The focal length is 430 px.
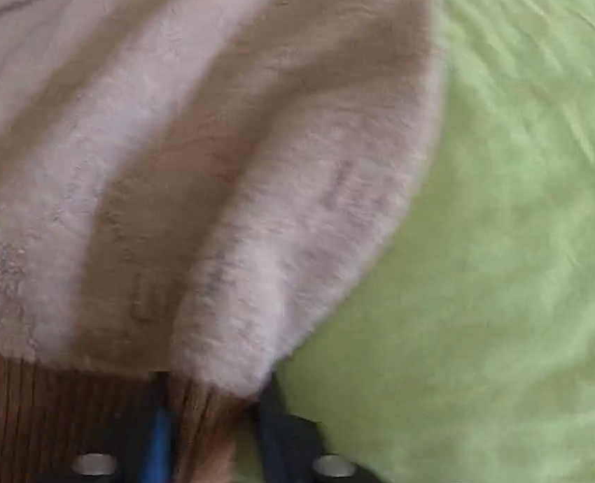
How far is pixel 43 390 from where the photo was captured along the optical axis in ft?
0.383

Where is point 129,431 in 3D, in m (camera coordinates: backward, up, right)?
(-0.083, -0.042, -0.036)

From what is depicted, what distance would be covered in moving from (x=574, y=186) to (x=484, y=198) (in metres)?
0.037

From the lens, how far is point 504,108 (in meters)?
0.149

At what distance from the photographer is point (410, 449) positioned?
0.339 feet

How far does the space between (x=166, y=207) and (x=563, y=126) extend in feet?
0.505

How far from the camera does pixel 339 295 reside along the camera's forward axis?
123 millimetres

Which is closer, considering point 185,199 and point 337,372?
point 337,372

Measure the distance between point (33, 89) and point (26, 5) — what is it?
5.21 inches

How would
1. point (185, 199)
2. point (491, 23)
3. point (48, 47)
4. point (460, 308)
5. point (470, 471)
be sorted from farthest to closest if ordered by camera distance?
1. point (48, 47)
2. point (491, 23)
3. point (185, 199)
4. point (460, 308)
5. point (470, 471)

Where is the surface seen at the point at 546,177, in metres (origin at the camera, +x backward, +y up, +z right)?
(-0.132, 0.023, 0.088)

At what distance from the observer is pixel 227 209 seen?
0.416 ft

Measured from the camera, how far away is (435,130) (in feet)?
0.456

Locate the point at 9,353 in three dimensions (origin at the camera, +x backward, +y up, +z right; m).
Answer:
(-0.121, -0.038, -0.098)

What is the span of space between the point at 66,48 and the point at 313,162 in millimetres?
172

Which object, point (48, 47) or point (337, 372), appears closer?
point (337, 372)

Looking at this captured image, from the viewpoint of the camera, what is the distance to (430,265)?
12.7cm

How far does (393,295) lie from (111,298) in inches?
3.50

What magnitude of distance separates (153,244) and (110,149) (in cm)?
4.7

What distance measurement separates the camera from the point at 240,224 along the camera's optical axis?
0.399ft

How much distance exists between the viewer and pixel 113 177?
0.152 m

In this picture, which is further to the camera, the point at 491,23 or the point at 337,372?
the point at 491,23

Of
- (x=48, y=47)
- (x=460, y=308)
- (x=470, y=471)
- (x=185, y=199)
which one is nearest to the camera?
(x=470, y=471)
